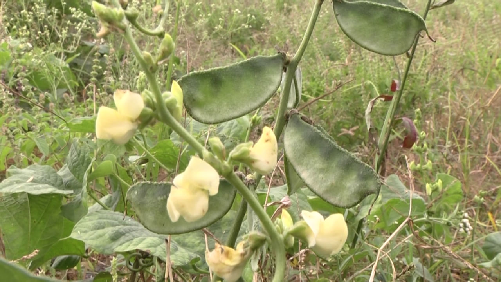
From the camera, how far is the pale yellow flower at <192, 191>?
29.0 cm, roughly.
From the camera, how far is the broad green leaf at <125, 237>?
41.7 cm, roughly.
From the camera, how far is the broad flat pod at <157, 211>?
33.0 cm, roughly.
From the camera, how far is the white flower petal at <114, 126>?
29.4 cm, roughly.
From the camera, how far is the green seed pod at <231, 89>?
34.3 cm, roughly.
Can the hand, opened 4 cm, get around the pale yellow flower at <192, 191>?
yes
